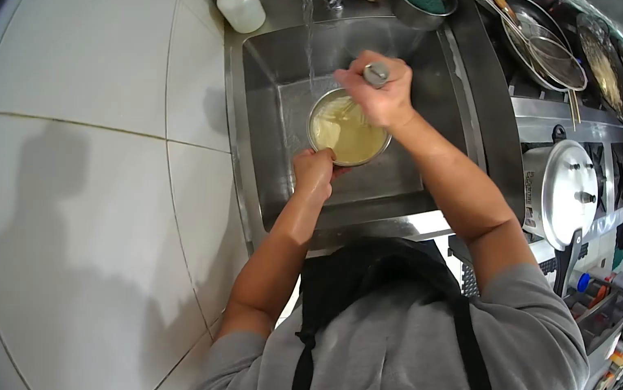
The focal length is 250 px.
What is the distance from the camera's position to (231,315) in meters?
0.338

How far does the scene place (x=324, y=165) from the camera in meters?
0.414

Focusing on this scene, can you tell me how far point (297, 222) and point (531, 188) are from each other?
51.4 cm

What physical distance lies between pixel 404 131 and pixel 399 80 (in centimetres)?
6.9

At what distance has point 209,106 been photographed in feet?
1.560

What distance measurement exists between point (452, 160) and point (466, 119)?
0.317 m

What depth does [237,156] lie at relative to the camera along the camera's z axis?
1.840ft

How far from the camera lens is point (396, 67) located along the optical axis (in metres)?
0.227

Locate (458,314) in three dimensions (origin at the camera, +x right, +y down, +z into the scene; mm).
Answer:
(147, 119, 199)

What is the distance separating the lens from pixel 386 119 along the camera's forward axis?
0.887ft

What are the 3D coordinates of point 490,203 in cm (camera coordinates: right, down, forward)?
(23.4, 0.8, 26.9)

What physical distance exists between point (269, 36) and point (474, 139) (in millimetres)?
826

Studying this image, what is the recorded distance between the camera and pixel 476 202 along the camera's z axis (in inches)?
10.75

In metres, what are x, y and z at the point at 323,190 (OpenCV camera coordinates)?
(0.020, -0.007, 0.417)

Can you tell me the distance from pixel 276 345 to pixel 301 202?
0.770ft

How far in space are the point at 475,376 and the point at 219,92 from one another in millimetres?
640

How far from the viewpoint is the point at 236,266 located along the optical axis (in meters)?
0.485

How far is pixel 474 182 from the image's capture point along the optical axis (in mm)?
274
